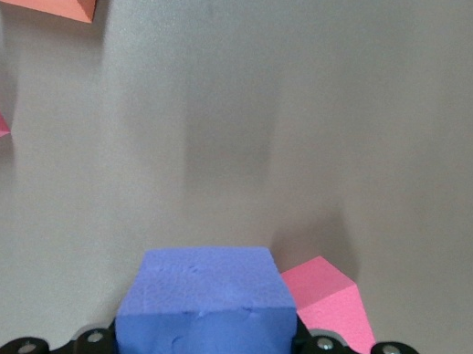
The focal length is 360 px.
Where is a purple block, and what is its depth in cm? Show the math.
Location: (206, 317)
Opposite edges: (116, 323), (296, 323)
Size in pixels = 296 - 116 = 180 px
Real size ~ 5.7 cm
Distance = focal length * real size / size in pixels = 360 * 5.7 / 180 = 11.4 cm
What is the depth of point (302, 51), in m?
0.272
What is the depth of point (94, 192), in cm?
26.2
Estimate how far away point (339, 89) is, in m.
0.280
